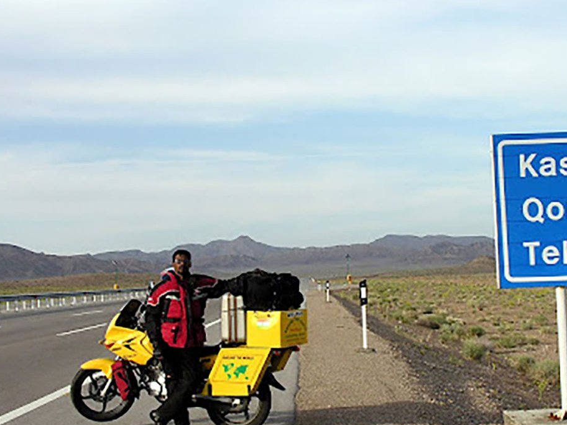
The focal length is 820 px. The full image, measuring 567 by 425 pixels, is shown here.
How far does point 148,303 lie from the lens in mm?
8233

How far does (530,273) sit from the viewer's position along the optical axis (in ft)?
26.2

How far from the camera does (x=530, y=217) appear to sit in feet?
26.3

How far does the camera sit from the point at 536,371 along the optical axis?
18.2 m

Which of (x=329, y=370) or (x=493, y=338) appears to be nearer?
(x=329, y=370)

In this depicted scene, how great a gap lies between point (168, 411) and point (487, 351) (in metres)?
16.8

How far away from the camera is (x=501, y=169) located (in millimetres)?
8018

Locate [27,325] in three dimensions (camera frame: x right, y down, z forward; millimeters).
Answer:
(-8604, 3801, 27537)

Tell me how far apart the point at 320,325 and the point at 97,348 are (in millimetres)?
9735

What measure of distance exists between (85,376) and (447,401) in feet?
16.6

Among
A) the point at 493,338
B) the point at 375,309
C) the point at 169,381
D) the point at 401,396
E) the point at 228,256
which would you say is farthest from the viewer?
the point at 375,309

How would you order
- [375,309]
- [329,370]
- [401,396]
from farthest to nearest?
[375,309] → [329,370] → [401,396]

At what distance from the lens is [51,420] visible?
9.47 metres

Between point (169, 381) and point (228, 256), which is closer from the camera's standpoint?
point (169, 381)

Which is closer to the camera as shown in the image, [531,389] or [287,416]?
[287,416]

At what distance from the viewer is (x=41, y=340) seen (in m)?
21.2

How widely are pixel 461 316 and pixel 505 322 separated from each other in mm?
4749

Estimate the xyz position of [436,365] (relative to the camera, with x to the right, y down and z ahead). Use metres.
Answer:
(3.22, 3.22, 17.13)

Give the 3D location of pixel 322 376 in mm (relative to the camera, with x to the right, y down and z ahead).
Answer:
(634, 2682, 13264)

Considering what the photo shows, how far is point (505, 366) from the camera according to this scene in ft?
66.2

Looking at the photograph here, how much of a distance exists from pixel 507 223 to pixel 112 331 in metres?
4.24

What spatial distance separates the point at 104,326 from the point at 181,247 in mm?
19378

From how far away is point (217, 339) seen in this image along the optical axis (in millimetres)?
20115
